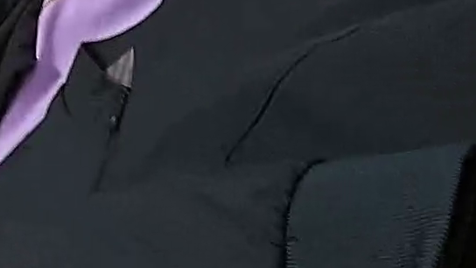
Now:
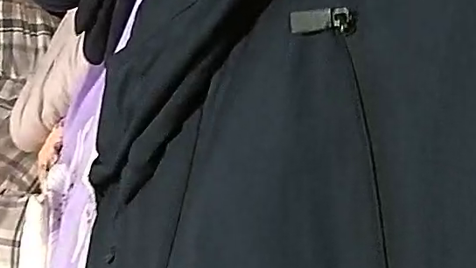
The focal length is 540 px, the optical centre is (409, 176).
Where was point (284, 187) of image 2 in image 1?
out of view
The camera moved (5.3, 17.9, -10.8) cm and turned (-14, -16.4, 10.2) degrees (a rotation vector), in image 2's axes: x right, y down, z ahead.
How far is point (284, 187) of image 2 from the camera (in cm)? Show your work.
Match in image 1: out of view, so can't triangulate
Estimated depth ≈ 18.6 cm
